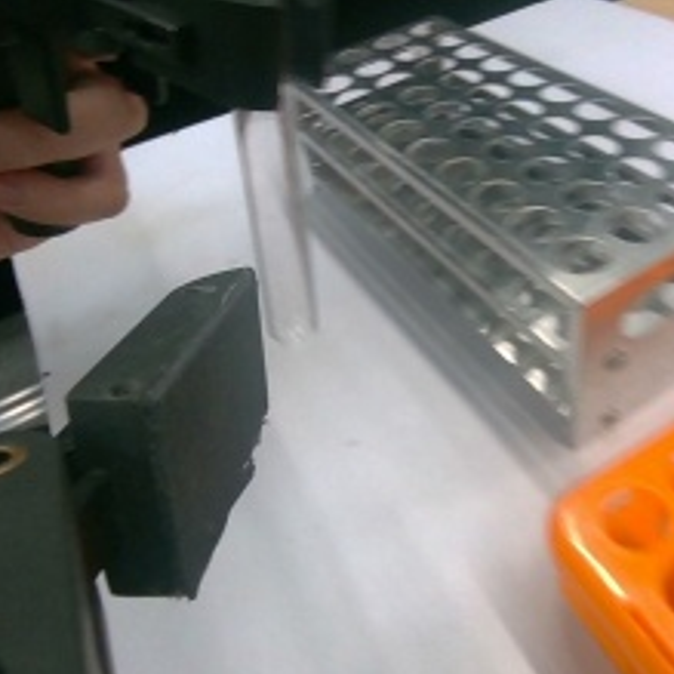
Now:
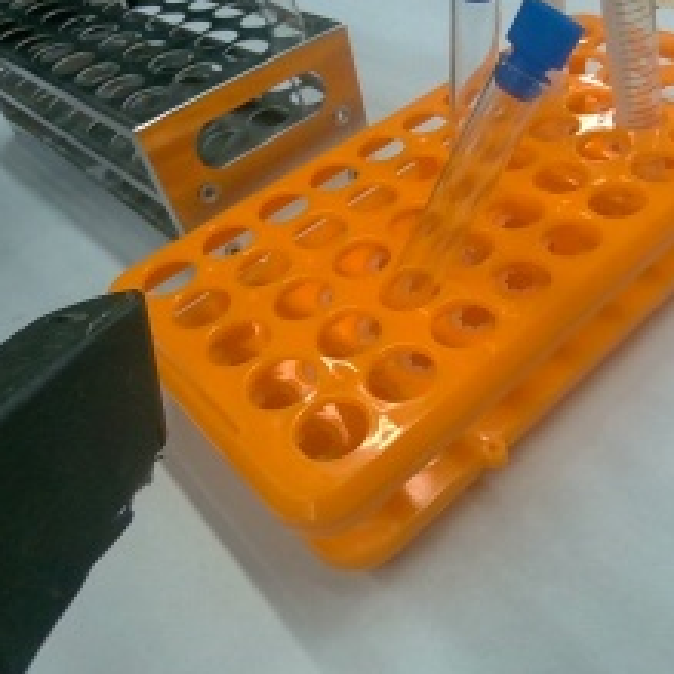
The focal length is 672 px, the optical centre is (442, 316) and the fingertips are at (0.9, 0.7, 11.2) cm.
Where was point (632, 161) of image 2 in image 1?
out of view
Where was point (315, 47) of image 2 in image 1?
out of view
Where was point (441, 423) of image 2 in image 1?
out of view
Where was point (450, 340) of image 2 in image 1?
out of view
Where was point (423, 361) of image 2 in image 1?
out of view
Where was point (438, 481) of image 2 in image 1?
out of view
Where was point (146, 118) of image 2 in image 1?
[571, 272]
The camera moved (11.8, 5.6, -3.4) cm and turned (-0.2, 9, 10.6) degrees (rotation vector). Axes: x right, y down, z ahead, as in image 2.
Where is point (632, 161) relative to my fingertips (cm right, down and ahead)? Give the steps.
In image 1: out of view, so can't triangulate
Depth by eye ~ 22.3 cm
Right of the camera = (x - centre x) * depth / focal length = (632 - 442) * 22.3 / 672 = 6.3 cm
Down from the camera = (y - centre y) * depth / focal length = (161 - 316) * 22.3 / 672 = -5.1 cm
Offset = (right, down, depth) - fingertips = (6.3, -5.1, 22.3) - (0.9, 0.7, 11.2) = (5.4, -5.8, 11.1) cm
Would closing now pinch that exact spot? no
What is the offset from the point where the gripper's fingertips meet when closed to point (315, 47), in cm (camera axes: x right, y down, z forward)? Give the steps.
In image 1: out of view, so can't triangulate
Depth by eye ~ 27.7 cm
Right of the camera = (x - centre x) * depth / focal length = (315 - 442) * 27.7 / 672 = -5.2 cm
Down from the camera = (y - centre y) * depth / focal length = (47 - 316) * 27.7 / 672 = -11.1 cm
Offset = (right, down, depth) - fingertips = (-5.2, -11.1, 27.7) - (0.9, 0.7, 11.2) = (-6.1, -11.8, 16.5) cm
Would closing now pinch that exact spot? no
